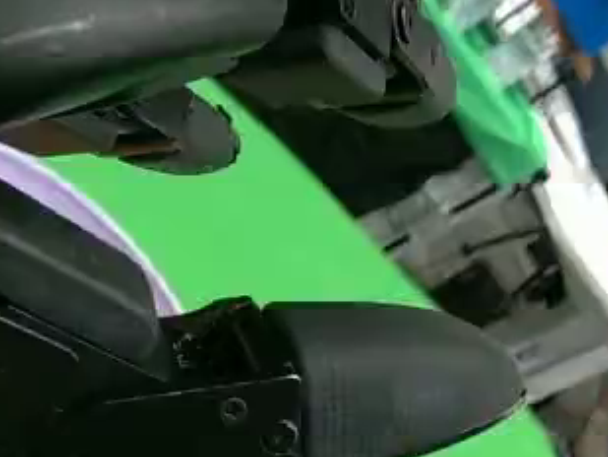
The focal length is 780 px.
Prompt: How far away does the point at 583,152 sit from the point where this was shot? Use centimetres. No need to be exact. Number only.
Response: 152

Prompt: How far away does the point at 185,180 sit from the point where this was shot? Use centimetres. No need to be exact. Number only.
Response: 42

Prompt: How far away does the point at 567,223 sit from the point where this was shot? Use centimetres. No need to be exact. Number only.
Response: 109

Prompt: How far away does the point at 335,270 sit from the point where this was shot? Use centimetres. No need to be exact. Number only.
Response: 51

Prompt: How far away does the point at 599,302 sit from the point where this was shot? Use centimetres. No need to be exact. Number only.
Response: 114

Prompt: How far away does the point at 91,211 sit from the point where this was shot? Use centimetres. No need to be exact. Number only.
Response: 29

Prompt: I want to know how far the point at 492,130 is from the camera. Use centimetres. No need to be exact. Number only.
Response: 92

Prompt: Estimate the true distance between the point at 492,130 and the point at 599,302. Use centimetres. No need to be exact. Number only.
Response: 38

